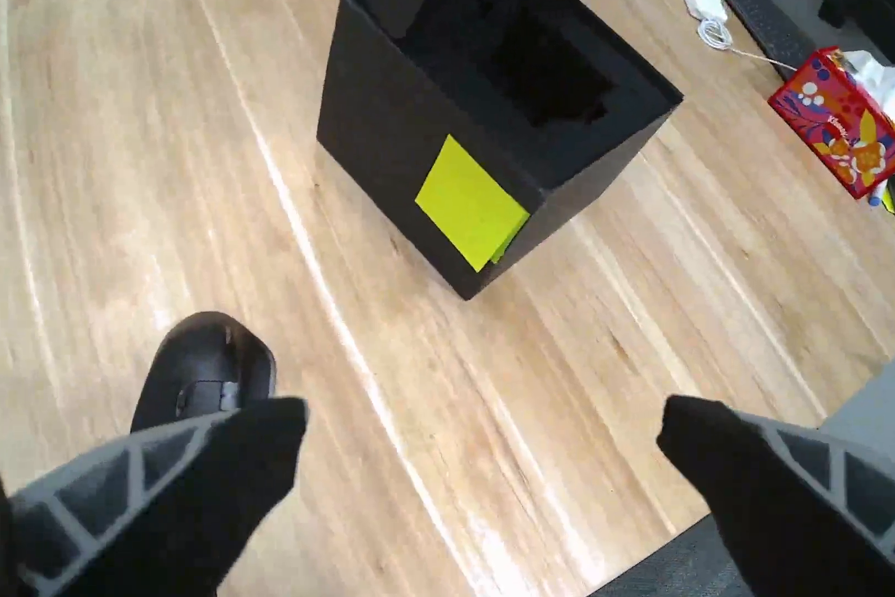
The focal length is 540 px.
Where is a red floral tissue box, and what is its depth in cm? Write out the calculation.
Position in the image: (825, 108)
Edges: (798, 71), (893, 174)
Span in the image = √((893 - 798)² + (174 - 71)²) = 140 px
Physical span ≈ 22.5 cm
Distance from the camera = focal length · physical span / span in the image = 540 · 22.5 / 140 = 86.8 cm
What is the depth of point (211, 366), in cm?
31.3
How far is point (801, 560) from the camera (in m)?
0.070
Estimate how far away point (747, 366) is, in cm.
54.6
